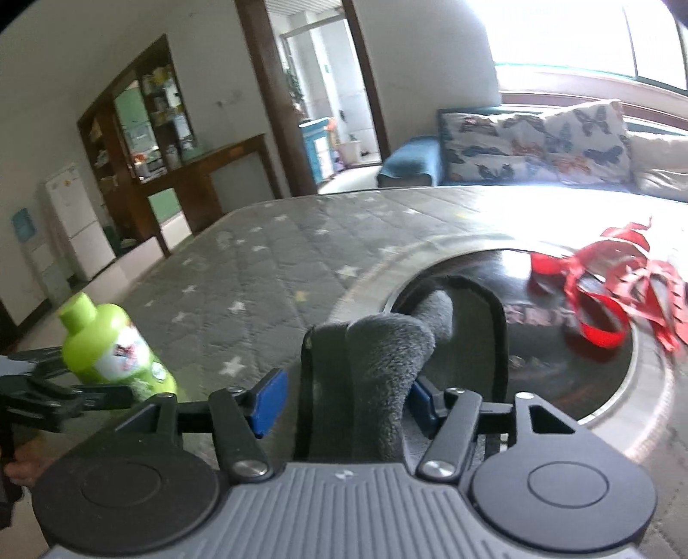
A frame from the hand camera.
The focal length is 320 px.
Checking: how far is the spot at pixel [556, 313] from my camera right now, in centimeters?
About 22.1 cm from the camera.

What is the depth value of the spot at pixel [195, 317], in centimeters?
33.7 cm.

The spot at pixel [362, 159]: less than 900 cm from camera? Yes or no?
Yes.

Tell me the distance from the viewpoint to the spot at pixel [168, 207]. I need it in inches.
Approximately 127.6 in.

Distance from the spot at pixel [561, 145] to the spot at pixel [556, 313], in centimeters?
~157.2 cm

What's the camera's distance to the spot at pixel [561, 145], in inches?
Estimated at 47.7 in.

